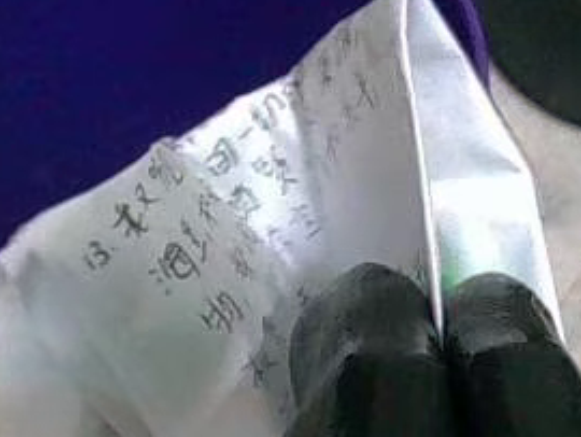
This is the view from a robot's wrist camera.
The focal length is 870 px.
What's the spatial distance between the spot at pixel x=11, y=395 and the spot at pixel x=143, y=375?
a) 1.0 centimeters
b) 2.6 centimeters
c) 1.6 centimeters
b
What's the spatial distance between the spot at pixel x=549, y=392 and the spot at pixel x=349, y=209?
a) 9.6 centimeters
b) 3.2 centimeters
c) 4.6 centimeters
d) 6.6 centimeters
d
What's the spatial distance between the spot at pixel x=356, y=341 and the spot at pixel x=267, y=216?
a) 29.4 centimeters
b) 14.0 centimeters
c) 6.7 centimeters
c
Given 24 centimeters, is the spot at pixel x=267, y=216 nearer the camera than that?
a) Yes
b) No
a
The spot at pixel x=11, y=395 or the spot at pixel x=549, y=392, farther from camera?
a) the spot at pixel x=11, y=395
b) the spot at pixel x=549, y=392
a
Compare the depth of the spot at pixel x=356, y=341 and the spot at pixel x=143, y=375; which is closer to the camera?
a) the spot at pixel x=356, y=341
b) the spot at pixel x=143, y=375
a
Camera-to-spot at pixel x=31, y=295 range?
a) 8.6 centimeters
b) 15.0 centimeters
b
